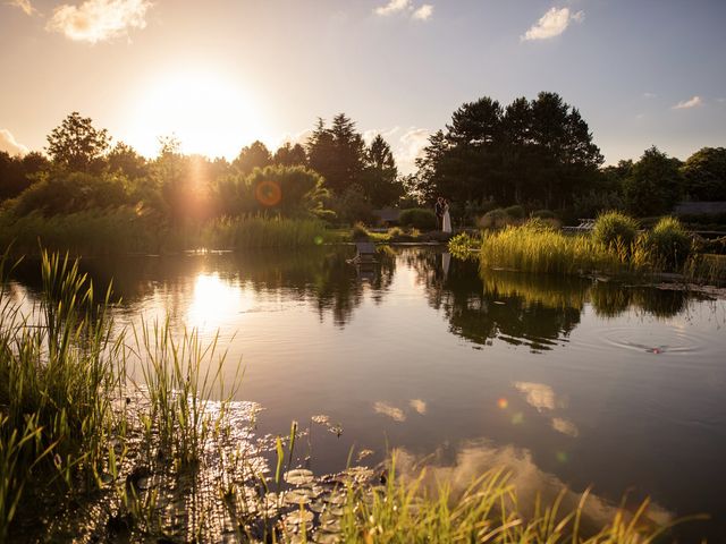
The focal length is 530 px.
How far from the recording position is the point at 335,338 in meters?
9.02

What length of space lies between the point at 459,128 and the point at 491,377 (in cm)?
6990

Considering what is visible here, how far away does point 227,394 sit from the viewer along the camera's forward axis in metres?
6.13

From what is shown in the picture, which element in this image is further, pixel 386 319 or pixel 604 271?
pixel 604 271

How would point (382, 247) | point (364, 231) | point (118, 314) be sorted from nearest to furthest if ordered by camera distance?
point (118, 314) < point (382, 247) < point (364, 231)

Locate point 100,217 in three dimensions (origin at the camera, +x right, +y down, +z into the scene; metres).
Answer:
(-12.13, -2.54, 24.33)

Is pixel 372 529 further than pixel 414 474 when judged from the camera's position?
No

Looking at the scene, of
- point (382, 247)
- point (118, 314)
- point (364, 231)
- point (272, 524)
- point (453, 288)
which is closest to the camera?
point (272, 524)

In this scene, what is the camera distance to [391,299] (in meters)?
13.1

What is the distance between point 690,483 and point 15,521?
504cm

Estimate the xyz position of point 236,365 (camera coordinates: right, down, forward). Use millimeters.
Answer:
(-1765, 1306, 7352)

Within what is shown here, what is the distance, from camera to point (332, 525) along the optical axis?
3.56 meters

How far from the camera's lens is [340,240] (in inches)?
1335

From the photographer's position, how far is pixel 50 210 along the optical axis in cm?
2802

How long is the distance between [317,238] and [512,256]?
1476cm

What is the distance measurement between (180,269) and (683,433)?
16.9 metres

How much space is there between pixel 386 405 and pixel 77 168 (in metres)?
68.0

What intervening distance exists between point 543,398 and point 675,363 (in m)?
2.84

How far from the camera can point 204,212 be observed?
3025cm

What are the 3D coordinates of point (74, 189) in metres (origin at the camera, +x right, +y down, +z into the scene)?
(-15.72, -4.48, 28.69)

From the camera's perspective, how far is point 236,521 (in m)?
3.64

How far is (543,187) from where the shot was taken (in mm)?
66438

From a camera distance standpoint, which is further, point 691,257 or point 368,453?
point 691,257
